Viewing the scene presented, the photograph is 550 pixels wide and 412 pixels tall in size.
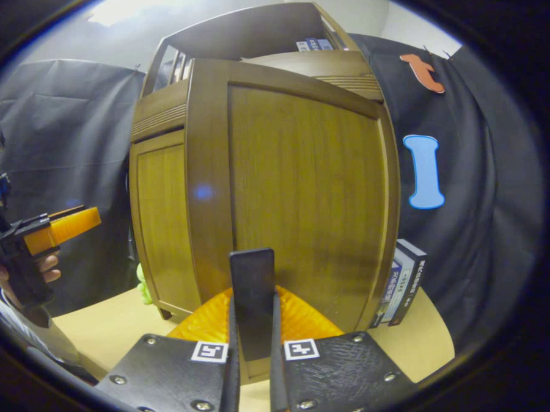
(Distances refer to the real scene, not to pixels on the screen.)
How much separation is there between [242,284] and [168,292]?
41.8 cm

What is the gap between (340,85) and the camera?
0.816ft

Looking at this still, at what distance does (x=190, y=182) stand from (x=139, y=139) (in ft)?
1.209

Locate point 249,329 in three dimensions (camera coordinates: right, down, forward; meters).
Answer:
(-0.017, 0.107, 0.121)

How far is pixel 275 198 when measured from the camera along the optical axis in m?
0.171

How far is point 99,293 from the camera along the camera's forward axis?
0.605m

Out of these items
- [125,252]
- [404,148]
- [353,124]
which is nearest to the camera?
[353,124]

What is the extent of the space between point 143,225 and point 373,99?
1.833 feet

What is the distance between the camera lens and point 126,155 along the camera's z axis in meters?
0.685

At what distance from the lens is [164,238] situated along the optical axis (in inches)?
14.93

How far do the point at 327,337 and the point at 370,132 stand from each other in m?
0.256

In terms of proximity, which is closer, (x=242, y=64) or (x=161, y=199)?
(x=242, y=64)

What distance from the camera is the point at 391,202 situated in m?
0.243

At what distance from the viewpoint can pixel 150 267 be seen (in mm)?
410

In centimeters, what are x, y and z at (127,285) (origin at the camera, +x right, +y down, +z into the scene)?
(-75.7, 47.7, 72.4)

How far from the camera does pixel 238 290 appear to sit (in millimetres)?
120

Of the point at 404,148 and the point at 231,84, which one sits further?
the point at 404,148

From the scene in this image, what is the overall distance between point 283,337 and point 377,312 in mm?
532

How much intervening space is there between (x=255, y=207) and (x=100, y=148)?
0.891m

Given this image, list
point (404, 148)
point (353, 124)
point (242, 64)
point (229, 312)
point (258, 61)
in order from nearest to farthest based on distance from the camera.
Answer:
point (229, 312)
point (242, 64)
point (353, 124)
point (258, 61)
point (404, 148)

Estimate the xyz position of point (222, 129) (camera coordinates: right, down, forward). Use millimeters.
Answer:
(-42, -74, 148)

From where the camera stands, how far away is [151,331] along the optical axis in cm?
37.8

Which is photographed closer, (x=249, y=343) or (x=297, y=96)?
(x=249, y=343)
